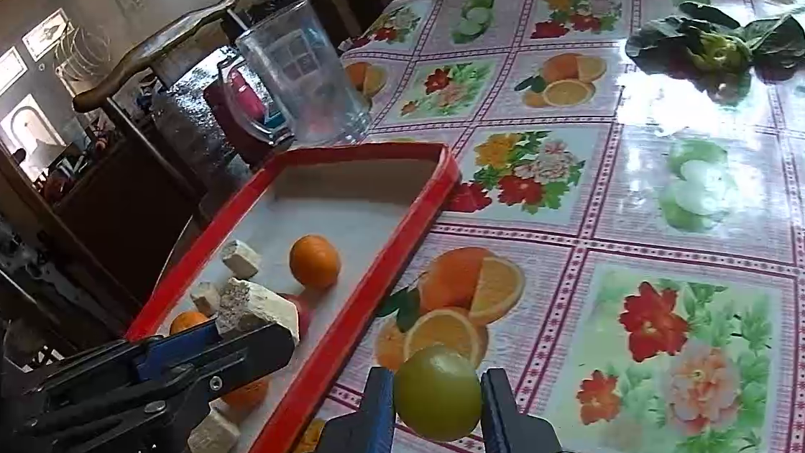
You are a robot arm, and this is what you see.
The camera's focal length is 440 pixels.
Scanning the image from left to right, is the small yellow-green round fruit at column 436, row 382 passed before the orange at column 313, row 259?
No.
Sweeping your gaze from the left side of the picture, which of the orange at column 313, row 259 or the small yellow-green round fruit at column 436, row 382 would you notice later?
The small yellow-green round fruit.
